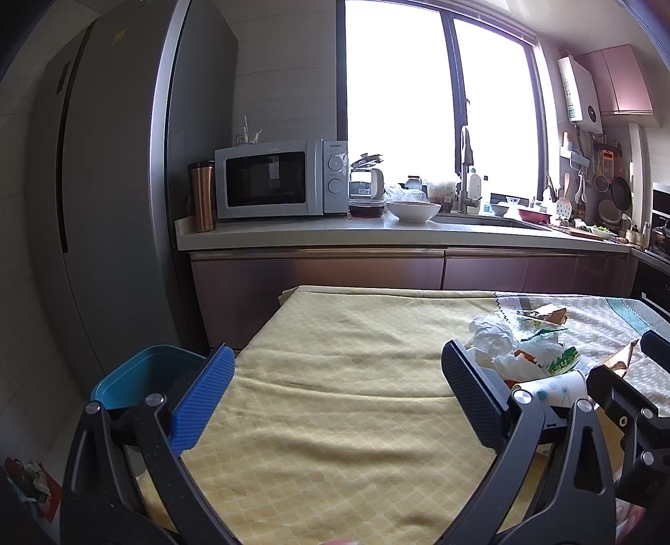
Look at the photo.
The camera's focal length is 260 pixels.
What distance is the spot at pixel (408, 267) from the camera at? Give it in centimetres. Round it. Digits only. -> 67
What depth would a depth sensor at the camera report for the spot at pixel (326, 155)? Give it in centimetres. Round it. Digits only. -> 76
Is the separation between the spot at pixel (258, 139) and the camera under 40 centimetres? -> no
Depth to the spot at pixel (371, 164), please. Give it in centimetres. Round it. Digits only. -> 105
